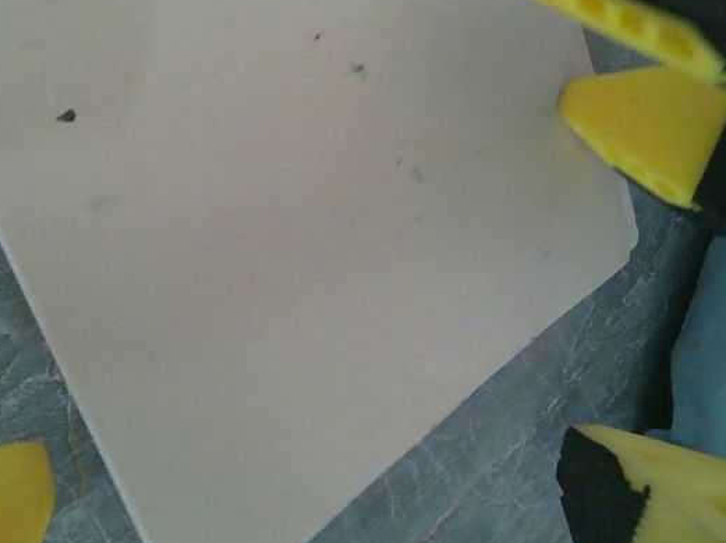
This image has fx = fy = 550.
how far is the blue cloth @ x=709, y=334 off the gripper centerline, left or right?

17.9 cm to the right

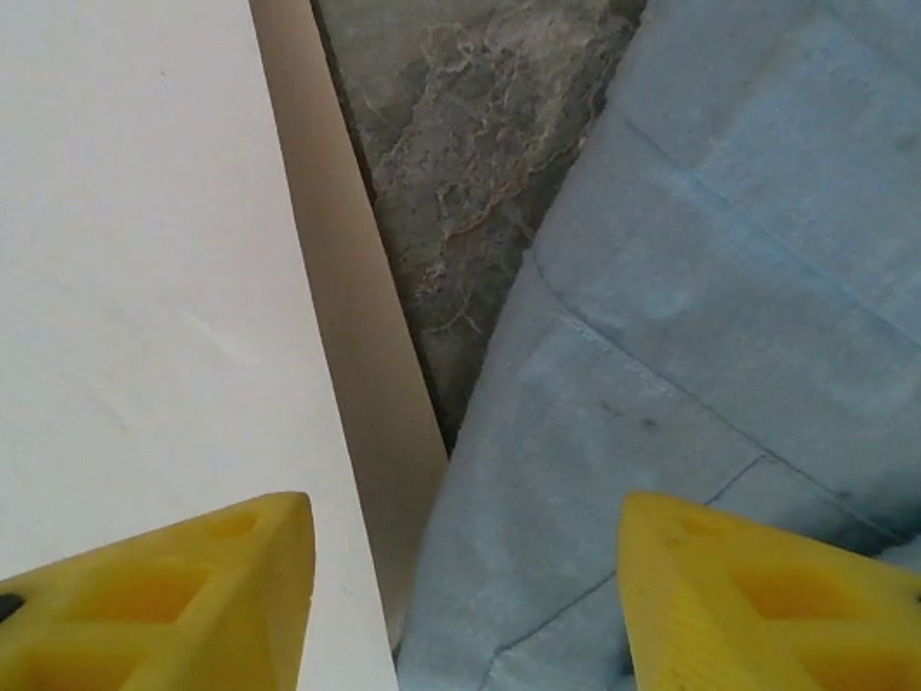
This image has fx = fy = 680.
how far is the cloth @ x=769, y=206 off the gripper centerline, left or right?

4.7 cm to the right

